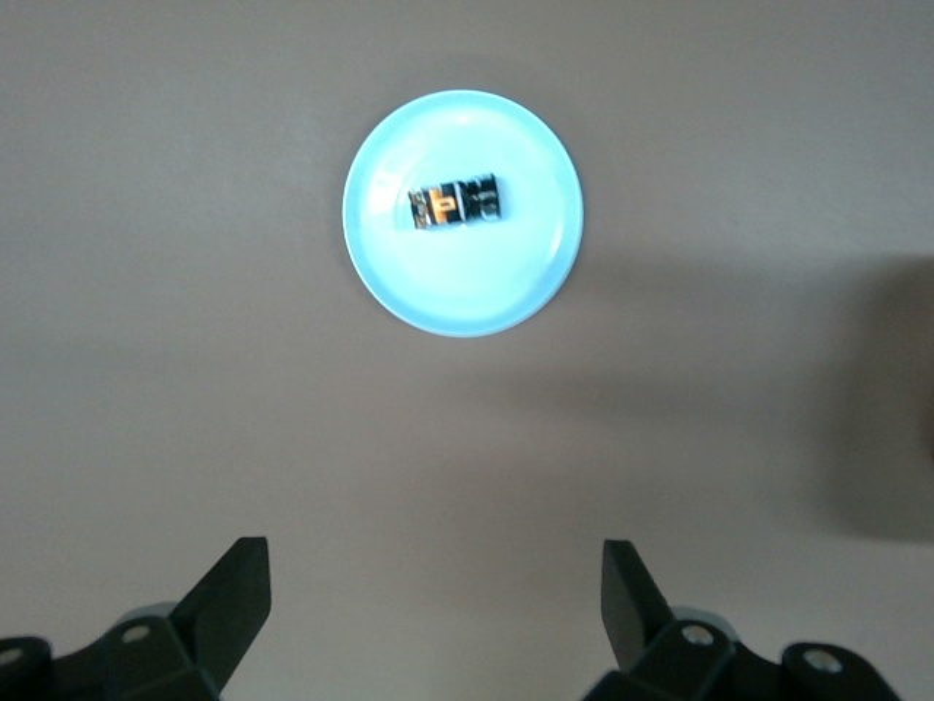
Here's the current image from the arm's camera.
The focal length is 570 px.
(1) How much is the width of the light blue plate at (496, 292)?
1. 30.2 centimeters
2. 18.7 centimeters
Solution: 2. 18.7 centimeters
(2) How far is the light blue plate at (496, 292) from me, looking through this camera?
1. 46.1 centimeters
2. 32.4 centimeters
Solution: 1. 46.1 centimeters
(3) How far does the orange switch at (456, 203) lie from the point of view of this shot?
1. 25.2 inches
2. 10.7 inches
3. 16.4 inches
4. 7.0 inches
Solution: 3. 16.4 inches
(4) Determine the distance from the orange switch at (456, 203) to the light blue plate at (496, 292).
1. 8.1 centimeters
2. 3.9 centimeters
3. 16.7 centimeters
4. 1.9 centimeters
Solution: 1. 8.1 centimeters
